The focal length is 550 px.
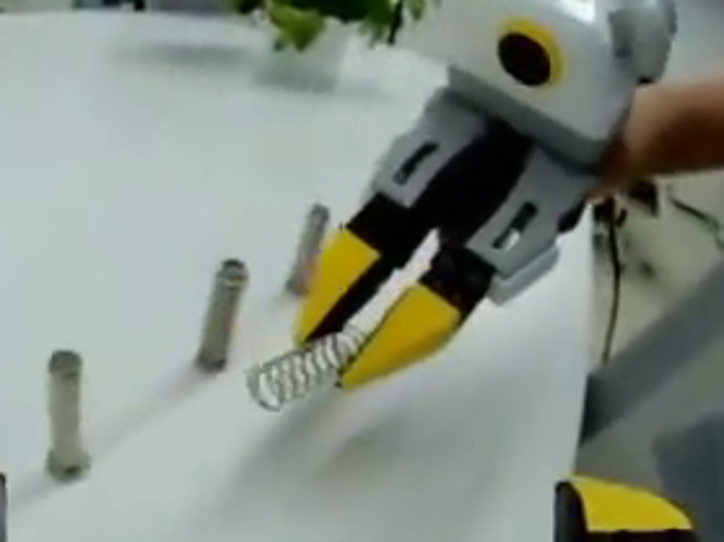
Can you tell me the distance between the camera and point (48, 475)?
17.6cm

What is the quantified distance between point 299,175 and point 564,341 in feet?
0.936

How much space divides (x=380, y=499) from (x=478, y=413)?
0.091 metres

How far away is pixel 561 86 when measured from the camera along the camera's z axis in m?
0.189

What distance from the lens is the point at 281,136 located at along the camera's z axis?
608mm

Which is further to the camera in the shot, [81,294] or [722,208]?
[722,208]

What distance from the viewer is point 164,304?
0.291m

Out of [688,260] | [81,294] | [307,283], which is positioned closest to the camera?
[81,294]

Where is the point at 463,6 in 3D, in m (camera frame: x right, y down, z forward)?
(0.042, -0.102, 0.196)

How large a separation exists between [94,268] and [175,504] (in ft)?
0.545

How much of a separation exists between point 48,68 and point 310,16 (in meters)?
0.413

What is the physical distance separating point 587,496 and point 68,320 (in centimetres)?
24.9

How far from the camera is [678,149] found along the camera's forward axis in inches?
10.19

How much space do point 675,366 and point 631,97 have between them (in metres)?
0.200

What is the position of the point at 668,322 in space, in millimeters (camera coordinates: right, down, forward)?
(206, 38, 328)

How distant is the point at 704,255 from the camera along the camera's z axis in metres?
3.654

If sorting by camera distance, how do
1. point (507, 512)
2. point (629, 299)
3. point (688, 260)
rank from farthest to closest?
point (688, 260)
point (629, 299)
point (507, 512)

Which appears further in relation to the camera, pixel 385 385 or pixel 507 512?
pixel 385 385

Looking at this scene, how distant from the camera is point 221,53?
0.970 metres

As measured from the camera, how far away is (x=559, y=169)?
21.8cm

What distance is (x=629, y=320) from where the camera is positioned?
2342mm

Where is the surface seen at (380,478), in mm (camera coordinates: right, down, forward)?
(10, 92, 233)

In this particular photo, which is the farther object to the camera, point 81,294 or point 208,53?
point 208,53
